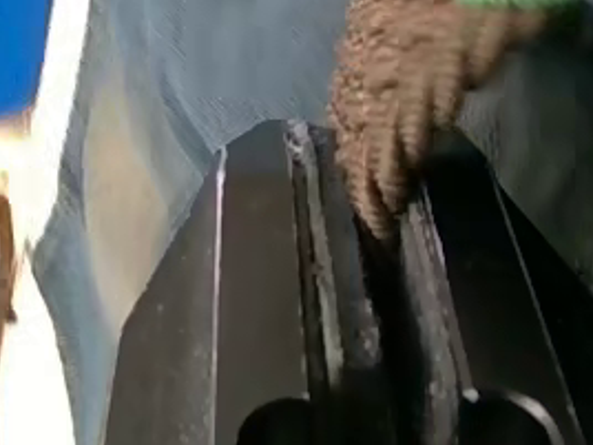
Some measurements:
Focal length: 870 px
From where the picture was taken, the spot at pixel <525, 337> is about 0.061m away.
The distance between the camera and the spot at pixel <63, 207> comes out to 0.465m.
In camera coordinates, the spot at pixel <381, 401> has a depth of 0.062m.
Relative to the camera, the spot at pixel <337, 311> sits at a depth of 0.063m.
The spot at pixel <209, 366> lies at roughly 0.059m from the camera.
